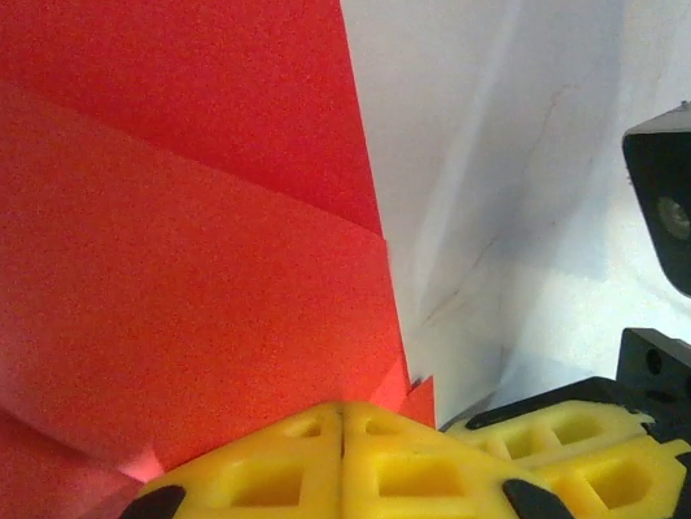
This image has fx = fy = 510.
So how far is point [571, 386] from the red paper located at [153, 214]? (Unit: cm)
=> About 11.0 cm.
farther from camera: point [504, 493] or point [315, 227]?
=> Point [315, 227].
Find the depth of the red paper located at [153, 214]. (Unit: cm)
=> About 6.2 cm.
how far away is point [434, 444] from the camera in this shot
(Unit: cm)
=> About 7.5 cm.
Compute the depth of point [571, 386] in camera coordinates. (Unit: cm)
=> About 12.8 cm.
Estimate how far from the lens point [256, 273] is. (Unit: cm)
=> About 7.5 cm.
Please tell me the depth of point [149, 313] as seen from the camera. (Unit: cm)
=> About 6.4 cm.
